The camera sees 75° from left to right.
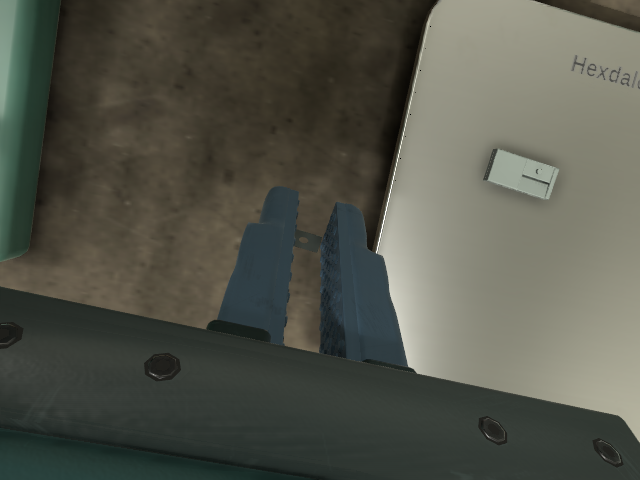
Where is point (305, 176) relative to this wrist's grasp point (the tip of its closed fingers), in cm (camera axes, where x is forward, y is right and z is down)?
(3.2, -0.3, -2.0)

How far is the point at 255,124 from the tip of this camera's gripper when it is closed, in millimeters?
55

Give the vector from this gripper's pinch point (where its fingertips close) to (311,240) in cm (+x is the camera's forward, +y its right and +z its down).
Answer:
(0.5, 0.0, 0.8)

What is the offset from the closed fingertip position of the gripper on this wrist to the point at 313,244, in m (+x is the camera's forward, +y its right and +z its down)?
(0.005, 0.001, 0.009)

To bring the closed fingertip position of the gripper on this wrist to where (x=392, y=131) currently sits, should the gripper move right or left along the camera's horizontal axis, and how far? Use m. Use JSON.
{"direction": "right", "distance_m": 0.036}

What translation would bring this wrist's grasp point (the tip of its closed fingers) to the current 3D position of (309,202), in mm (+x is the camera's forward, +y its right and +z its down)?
(34, -1, -9)

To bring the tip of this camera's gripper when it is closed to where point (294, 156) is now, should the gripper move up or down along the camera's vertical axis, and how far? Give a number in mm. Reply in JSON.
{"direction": "up", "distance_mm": 29}

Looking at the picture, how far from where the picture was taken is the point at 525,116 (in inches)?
6.83

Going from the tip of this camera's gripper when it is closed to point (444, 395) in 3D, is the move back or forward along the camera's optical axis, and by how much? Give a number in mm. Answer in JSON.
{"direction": "back", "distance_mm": 85}

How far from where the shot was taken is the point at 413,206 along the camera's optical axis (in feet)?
0.569

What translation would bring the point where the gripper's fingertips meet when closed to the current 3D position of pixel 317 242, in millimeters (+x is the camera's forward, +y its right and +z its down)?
(5, 3, 9)

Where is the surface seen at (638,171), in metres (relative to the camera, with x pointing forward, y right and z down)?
(0.183, 0.141, -0.030)

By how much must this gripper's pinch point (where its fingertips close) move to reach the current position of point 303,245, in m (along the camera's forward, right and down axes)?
(0.005, -0.003, 0.010)

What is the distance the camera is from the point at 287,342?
0.194 metres

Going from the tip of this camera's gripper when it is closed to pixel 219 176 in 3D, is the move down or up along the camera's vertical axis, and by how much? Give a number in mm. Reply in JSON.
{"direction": "up", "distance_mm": 20}

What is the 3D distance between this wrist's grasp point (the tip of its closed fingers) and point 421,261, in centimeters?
5.6

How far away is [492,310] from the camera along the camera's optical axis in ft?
0.604
